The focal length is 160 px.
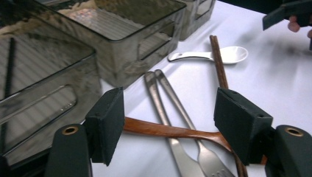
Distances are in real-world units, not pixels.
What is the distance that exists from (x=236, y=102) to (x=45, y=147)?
17.4 centimetres

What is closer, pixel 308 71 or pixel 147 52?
pixel 147 52

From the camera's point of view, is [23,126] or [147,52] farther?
[147,52]

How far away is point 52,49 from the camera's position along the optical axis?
0.218 metres

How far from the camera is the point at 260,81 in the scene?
256 millimetres

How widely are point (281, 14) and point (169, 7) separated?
0.200 m

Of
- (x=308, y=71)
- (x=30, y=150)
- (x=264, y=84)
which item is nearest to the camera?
(x=30, y=150)

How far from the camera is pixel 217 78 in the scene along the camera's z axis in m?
0.253

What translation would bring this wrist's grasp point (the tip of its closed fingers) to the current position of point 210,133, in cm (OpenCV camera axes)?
(4.8, 4.0, 5.7)

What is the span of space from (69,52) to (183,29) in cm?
20.3

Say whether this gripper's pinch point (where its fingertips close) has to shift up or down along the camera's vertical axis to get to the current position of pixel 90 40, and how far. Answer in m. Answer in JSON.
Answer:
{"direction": "up", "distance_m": 0.063}

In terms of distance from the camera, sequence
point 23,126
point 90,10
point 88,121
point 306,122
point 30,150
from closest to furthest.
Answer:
point 88,121 → point 30,150 → point 23,126 → point 306,122 → point 90,10

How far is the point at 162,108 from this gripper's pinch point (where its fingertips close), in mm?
88

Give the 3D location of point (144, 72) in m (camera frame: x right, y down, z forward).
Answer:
(-0.018, -0.024, 0.241)

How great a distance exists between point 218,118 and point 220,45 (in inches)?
10.50

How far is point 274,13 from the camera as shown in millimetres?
282

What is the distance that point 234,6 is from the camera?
0.469m

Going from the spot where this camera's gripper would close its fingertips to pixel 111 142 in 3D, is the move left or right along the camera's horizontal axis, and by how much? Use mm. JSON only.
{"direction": "left", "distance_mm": 31}

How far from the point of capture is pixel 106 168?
0.505ft

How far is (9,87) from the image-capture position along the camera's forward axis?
206mm

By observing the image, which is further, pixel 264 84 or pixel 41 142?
pixel 264 84

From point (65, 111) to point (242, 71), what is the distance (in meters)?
0.265

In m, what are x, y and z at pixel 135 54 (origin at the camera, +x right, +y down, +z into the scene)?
(-0.025, -0.043, 0.198)

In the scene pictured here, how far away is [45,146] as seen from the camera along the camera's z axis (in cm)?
15.4

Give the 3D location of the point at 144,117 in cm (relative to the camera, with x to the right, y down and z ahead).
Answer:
(-1.5, 3.5, 19.6)

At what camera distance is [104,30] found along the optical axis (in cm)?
32.4

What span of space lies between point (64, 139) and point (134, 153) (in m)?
0.116
